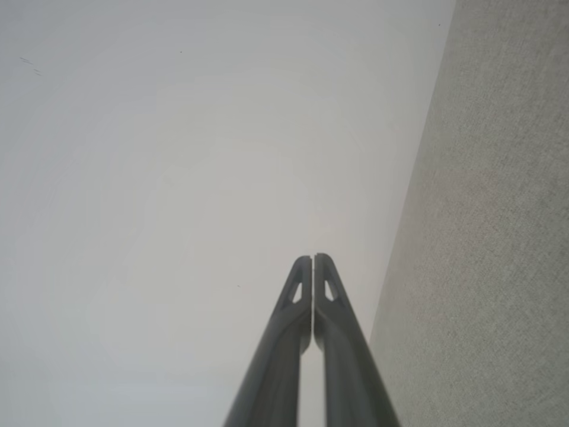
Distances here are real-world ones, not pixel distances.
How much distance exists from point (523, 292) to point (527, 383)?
0.058m

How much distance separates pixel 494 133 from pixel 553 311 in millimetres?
132

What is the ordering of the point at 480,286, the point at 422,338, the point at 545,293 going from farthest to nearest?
the point at 422,338 → the point at 480,286 → the point at 545,293

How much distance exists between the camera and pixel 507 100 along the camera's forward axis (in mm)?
197

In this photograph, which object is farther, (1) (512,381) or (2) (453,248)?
(2) (453,248)

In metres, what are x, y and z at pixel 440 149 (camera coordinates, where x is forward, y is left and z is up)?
(0.308, -0.172, 0.070)

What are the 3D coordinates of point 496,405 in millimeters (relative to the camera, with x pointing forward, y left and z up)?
(201, -157, -144)

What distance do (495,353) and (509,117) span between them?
0.173 meters

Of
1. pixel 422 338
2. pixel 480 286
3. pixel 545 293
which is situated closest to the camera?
pixel 545 293

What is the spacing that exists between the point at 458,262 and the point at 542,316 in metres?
0.099

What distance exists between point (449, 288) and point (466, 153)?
5.14 inches

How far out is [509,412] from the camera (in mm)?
187

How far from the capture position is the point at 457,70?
27.9cm

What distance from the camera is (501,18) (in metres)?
0.205

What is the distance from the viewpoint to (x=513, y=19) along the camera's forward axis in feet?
0.625

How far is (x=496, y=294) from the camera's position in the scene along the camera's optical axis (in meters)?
0.204

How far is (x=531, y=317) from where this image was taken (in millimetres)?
170

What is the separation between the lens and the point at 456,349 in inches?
10.16

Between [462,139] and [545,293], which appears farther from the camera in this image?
[462,139]

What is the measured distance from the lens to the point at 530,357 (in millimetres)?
171

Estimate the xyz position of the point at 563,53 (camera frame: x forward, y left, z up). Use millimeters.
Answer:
(146, -157, 90)

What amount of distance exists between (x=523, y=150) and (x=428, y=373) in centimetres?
26.1
